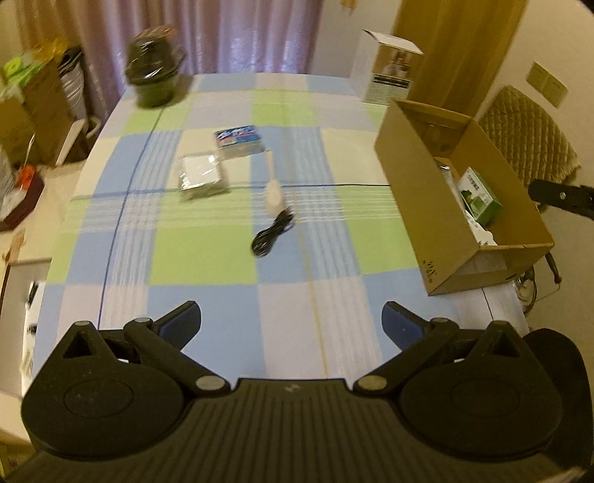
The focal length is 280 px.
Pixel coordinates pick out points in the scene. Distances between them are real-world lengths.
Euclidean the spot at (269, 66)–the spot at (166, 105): 44 inches
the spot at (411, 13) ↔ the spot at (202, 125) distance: 27 inches
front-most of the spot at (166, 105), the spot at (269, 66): the spot at (166, 105)
